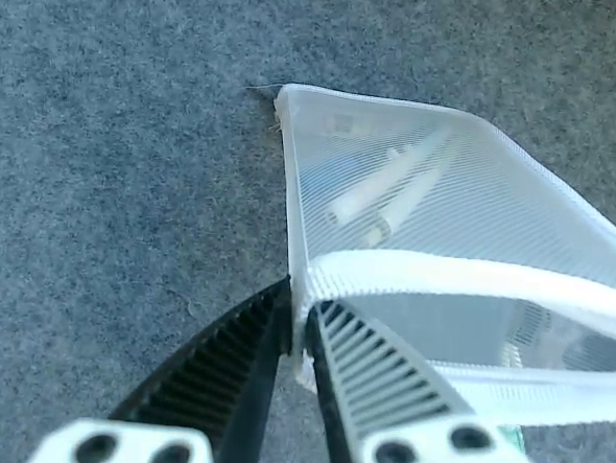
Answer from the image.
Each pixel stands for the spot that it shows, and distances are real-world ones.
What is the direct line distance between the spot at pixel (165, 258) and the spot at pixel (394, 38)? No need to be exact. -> 21 centimeters
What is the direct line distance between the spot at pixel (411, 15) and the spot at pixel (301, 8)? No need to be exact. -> 7 centimeters
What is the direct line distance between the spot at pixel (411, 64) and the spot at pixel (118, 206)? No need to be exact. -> 21 centimeters
